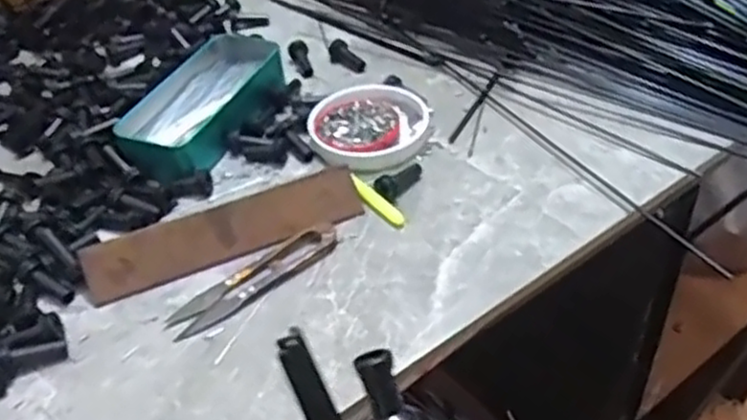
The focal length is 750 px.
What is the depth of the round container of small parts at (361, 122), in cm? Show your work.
Edges: (306, 127), (431, 127)
True span: about 9.5 cm
Span in pixels = 431 - 306 = 125 px
Depth = focal length * true span / span in pixels = 750 * 9.5 / 125 = 57.0 cm
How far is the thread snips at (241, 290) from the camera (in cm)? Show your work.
Edges: (165, 328), (333, 226)
True span: about 12.2 cm
Span in pixels = sqrt((333 - 165)^2 + (328 - 226)^2) = 197 px
Depth = focal length * true span / span in pixels = 750 * 12.2 / 197 = 46.4 cm
